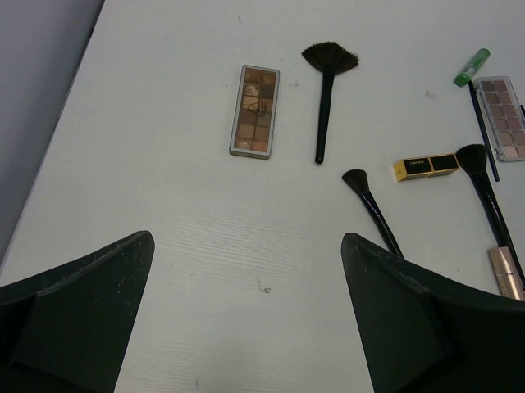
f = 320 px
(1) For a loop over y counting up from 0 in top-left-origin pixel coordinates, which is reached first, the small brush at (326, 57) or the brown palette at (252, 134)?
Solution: The small brush.
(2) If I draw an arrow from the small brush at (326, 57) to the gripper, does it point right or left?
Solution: Left.
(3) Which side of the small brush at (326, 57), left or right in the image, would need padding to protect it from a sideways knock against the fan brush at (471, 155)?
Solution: Right.
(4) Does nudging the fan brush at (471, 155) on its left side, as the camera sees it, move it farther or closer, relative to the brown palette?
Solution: Farther.
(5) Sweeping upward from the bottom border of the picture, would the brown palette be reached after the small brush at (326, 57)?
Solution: No.
